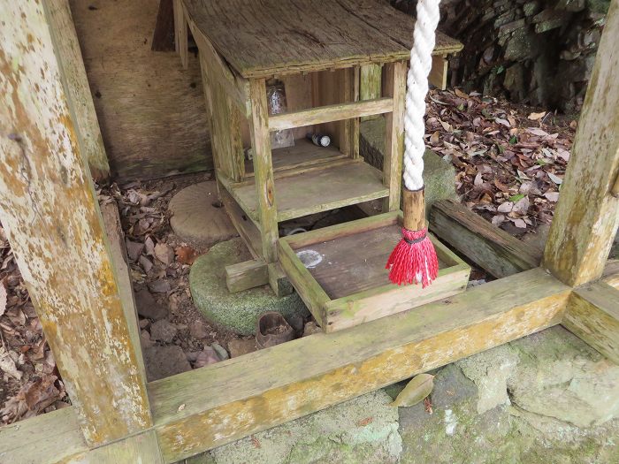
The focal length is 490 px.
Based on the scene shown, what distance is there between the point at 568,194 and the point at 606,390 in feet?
2.67

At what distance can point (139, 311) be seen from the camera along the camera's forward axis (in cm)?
248

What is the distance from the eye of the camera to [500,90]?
4.86 meters

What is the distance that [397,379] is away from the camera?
181cm

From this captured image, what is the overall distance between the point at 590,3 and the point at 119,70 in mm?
3665

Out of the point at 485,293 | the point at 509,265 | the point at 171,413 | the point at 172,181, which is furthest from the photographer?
the point at 172,181

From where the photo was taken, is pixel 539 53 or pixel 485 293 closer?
pixel 485 293

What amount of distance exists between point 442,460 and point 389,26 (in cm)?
175

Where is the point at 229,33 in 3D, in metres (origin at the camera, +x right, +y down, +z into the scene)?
(-0.32, -0.80, 1.95)

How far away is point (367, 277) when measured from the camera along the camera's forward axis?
6.46 ft

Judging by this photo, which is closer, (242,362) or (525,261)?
(242,362)

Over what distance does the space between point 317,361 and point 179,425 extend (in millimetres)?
482

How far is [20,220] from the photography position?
40.1 inches

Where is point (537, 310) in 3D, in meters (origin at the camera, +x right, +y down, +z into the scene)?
(0.93, 0.32, 1.98)

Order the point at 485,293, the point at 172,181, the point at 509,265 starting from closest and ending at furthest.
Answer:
the point at 485,293 → the point at 509,265 → the point at 172,181

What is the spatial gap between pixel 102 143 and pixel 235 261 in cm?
138

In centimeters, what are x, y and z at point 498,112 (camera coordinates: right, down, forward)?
(178, -112, 458)

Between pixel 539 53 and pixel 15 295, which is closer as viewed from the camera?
pixel 15 295

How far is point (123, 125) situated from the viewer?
3.29 metres

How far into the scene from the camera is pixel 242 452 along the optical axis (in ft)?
5.38

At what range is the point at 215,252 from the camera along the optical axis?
2.62 metres

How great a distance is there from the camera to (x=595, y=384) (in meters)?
1.98

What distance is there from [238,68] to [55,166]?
85cm
